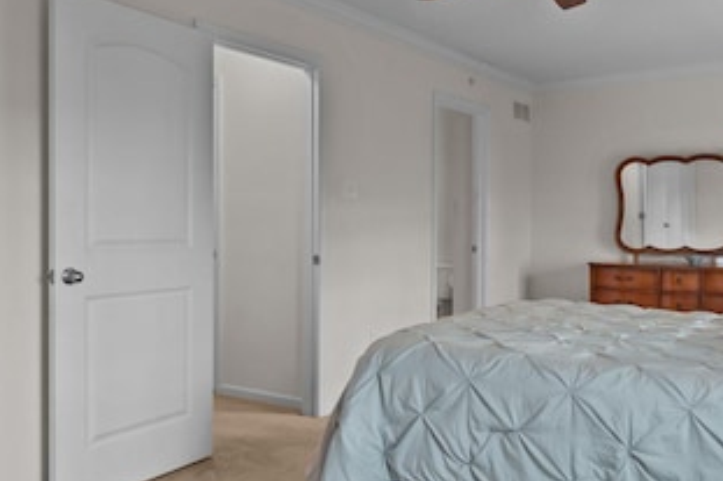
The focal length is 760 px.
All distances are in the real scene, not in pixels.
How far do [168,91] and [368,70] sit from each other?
1.64 m

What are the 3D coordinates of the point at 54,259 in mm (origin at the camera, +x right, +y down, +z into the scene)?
(-1178, 73, 3126)

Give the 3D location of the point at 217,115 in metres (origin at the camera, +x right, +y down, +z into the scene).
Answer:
(-0.92, -0.82, 5.12)

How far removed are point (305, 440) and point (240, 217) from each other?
1.65 meters

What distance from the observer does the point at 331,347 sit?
4.58 metres

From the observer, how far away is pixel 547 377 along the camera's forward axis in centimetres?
224

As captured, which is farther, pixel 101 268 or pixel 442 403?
pixel 101 268

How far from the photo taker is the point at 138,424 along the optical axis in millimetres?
3445

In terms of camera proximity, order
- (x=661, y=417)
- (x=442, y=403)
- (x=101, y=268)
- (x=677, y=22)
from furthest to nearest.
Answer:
(x=677, y=22), (x=101, y=268), (x=442, y=403), (x=661, y=417)

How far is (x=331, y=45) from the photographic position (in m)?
4.56

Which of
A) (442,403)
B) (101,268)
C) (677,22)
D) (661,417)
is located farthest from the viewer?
(677,22)

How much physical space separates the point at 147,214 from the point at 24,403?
0.90 m

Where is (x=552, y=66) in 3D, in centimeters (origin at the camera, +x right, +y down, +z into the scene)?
(151, -137, 581)

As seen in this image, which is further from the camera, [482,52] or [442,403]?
[482,52]

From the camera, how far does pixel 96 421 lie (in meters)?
3.28

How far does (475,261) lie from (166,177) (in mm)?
3108

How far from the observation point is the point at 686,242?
5762mm

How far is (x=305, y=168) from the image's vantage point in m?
4.49

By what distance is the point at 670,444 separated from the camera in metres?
1.95

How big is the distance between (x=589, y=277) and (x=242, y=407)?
10.0 feet

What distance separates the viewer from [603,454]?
2.07 meters

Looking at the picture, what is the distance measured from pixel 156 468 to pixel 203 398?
0.38 meters

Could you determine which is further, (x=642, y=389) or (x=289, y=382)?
(x=289, y=382)
